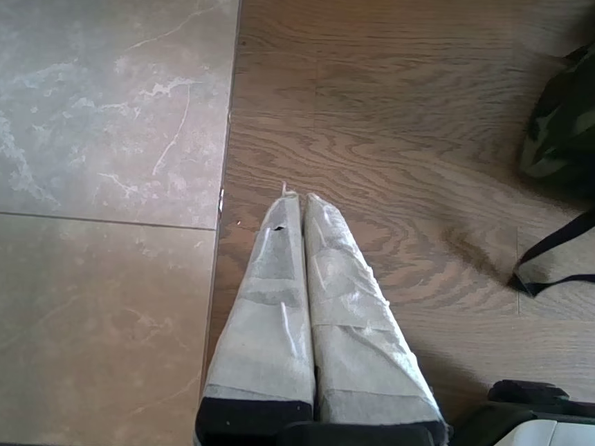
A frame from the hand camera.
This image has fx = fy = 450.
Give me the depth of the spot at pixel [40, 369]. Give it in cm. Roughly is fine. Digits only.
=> 58
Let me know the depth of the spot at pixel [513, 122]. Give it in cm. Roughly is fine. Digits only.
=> 71
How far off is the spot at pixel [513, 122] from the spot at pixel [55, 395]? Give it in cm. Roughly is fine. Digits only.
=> 78
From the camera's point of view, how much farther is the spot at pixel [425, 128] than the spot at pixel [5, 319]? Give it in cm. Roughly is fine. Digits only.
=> 11
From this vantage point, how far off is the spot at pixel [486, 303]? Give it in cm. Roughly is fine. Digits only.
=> 66
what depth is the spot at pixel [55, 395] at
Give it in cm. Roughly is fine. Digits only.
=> 58
